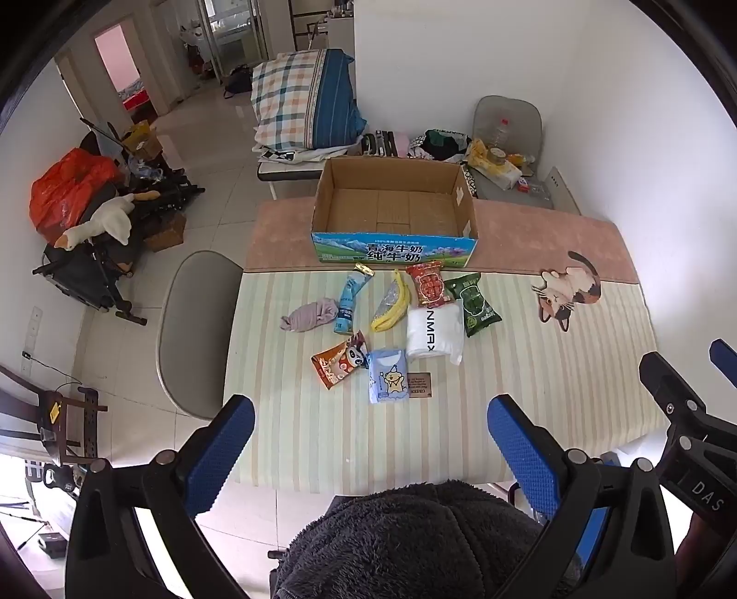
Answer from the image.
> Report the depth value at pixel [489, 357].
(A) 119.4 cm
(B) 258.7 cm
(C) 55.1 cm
C
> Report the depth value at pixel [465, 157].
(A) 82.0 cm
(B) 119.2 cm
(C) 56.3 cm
B
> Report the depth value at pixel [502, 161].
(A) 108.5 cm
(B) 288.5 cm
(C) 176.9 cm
A
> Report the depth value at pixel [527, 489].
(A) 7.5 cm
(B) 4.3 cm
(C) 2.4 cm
A
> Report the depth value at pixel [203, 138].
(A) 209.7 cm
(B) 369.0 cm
A
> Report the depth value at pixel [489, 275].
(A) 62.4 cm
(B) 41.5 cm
A
